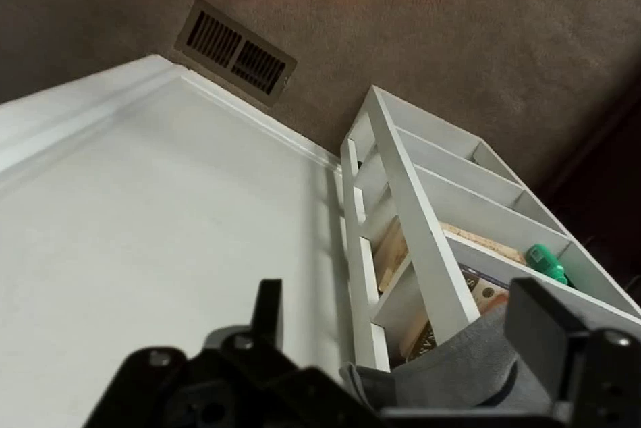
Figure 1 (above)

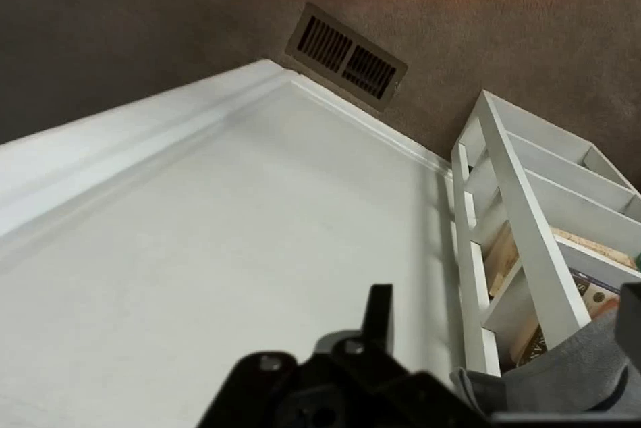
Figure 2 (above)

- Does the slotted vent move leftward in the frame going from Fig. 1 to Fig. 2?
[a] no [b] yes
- [a]
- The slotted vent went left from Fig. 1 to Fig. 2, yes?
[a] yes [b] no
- [b]
